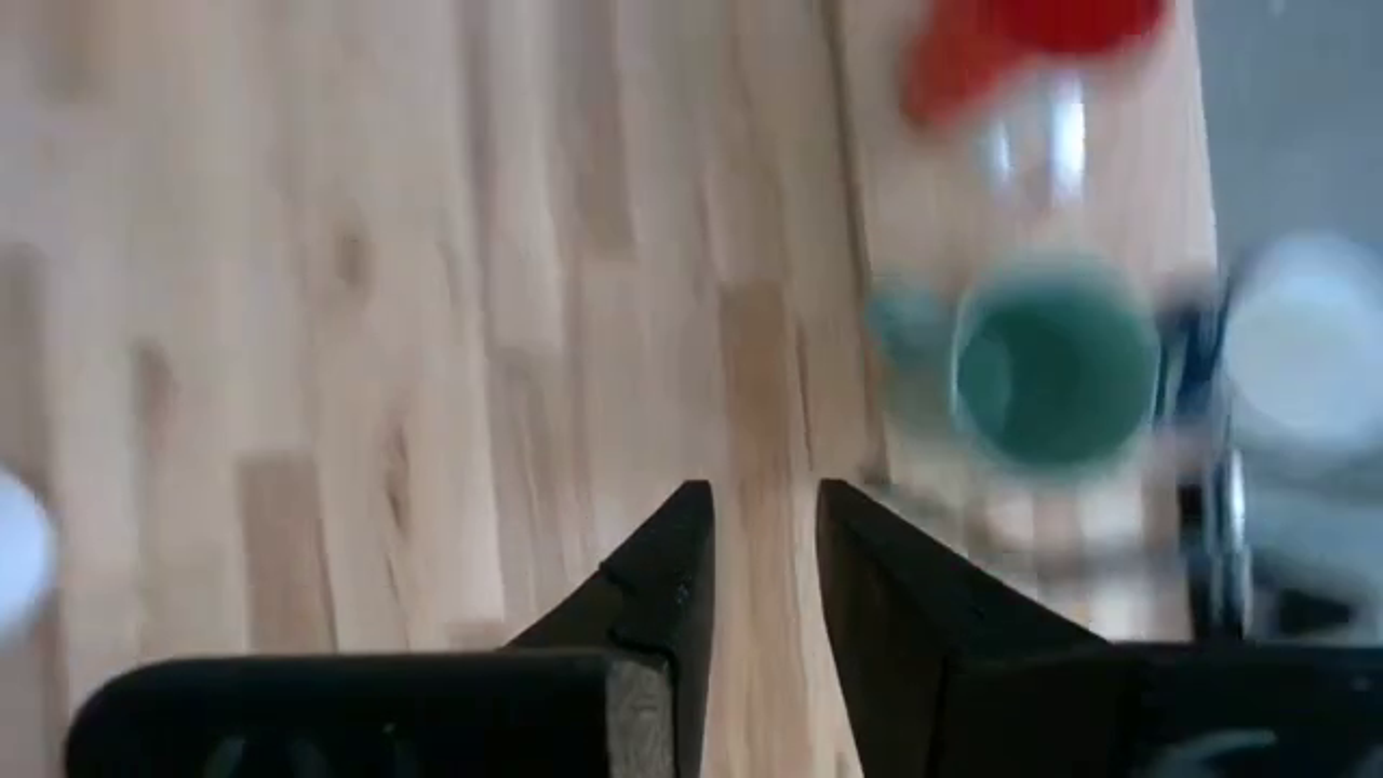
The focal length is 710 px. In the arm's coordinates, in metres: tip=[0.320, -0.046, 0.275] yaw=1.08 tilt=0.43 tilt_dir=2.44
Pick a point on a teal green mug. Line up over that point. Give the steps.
Teal green mug: pixel (1034, 357)
Spot straight below the gripper: (675, 457)
Gap right in the image ≈ 0.156 m
Gap up in the image ≈ 0.048 m
Image right, in the arm's axes = (cos(yaw), sin(yaw)) = (cos(1.08), sin(1.08)) = (0.471, 0.882)
Image up, in the arm's axes = (-sin(yaw), cos(yaw)) = (-0.882, 0.471)
Move = gap right × image right + gap up × image up = 0.156 × (0.471, 0.882) + 0.048 × (-0.882, 0.471) = (0.031, 0.160) m
New position = tip + move = (0.320, -0.046) + (0.031, 0.160) = (0.351, 0.114) m
Length of the move = √(0.031² + 0.160²) = 0.163 m
Lined up to begin with (within 0.02 m)? 0.163 ≥ 0.02, so no
